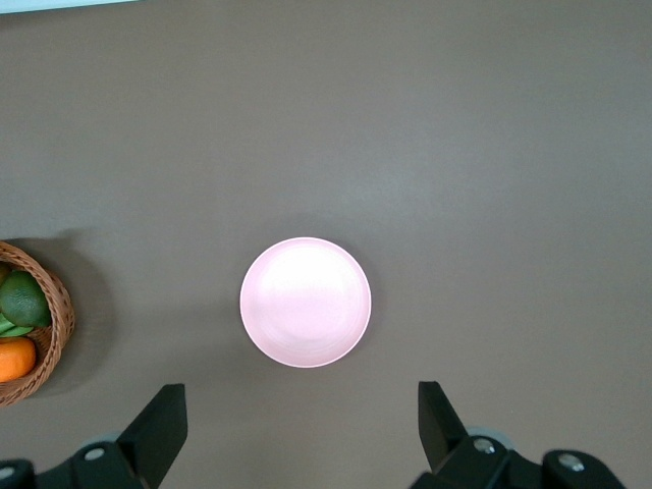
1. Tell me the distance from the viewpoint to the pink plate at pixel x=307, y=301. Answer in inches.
It's 24.0 inches away.
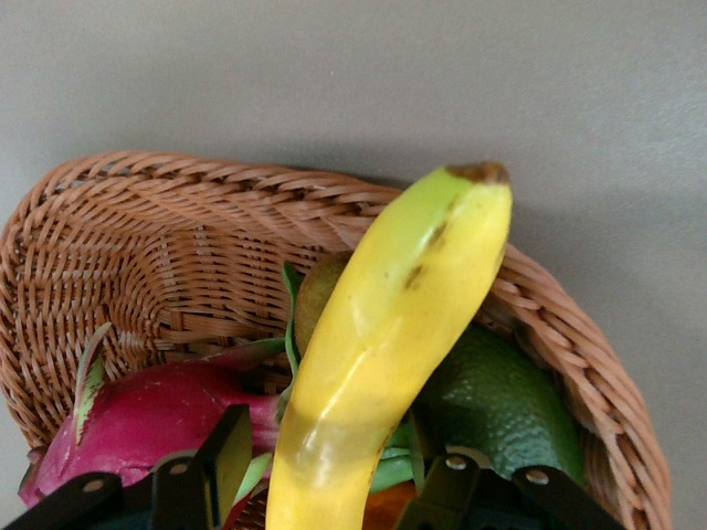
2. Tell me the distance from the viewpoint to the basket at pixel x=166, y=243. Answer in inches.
It's 10.3 inches away.
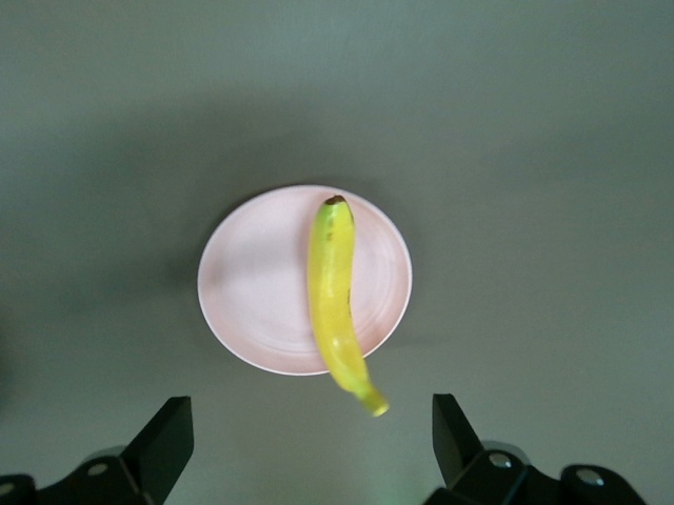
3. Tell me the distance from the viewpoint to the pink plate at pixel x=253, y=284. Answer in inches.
It's 15.3 inches away.
